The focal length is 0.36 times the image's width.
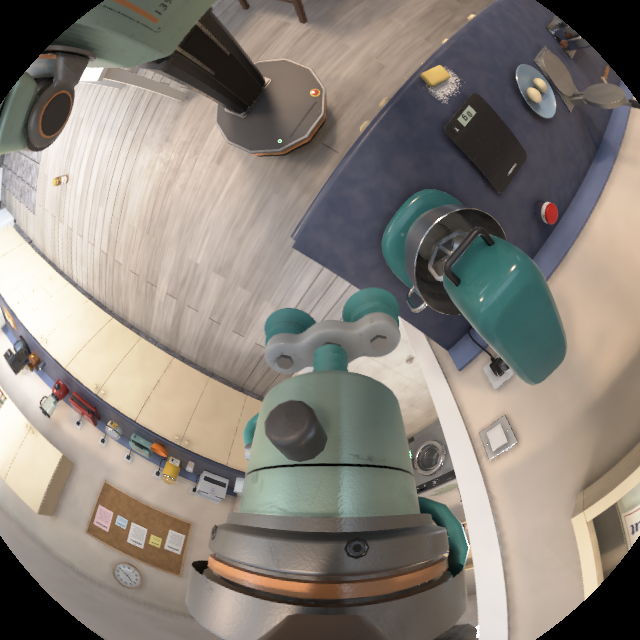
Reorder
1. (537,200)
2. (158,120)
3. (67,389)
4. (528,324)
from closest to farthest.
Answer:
(528,324) < (537,200) < (158,120) < (67,389)

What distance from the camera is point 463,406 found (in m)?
0.544

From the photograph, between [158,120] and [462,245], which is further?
[158,120]

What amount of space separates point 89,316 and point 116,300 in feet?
1.132

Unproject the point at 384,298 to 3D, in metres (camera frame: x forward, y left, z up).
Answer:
(0.120, -0.034, 0.011)

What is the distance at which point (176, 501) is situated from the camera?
136.0 centimetres

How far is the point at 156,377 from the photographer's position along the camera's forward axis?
5.335 ft

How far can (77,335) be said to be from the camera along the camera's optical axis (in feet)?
4.166

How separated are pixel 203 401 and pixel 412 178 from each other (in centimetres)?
209.0

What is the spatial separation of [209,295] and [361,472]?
1818 mm

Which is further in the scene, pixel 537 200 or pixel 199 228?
pixel 199 228

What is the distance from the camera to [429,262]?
0.436 metres

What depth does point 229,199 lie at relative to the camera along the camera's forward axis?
4.083 feet

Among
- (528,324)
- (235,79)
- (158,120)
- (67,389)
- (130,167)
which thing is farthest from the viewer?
(67,389)

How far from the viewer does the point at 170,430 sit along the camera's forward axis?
1402 millimetres

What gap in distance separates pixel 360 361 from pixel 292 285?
875mm

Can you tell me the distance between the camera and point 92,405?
1206mm

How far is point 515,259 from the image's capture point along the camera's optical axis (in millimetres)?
185

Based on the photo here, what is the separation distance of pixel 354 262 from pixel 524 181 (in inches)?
21.53

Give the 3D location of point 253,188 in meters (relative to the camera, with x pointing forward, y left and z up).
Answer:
(1.211, 0.401, 0.794)

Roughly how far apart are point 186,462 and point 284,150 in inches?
91.61

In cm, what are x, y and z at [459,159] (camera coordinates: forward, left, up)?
(37.7, -32.2, 37.0)

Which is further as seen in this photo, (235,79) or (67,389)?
(67,389)
